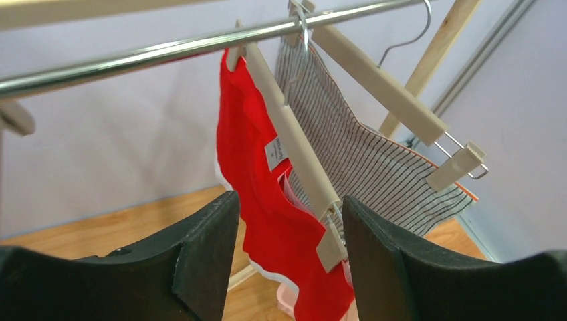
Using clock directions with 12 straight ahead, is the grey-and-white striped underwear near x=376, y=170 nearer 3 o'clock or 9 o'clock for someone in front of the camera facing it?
9 o'clock
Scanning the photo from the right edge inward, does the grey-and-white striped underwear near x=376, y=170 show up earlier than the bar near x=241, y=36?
yes
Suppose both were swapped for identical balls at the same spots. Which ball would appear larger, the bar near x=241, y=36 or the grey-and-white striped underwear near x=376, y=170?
the bar
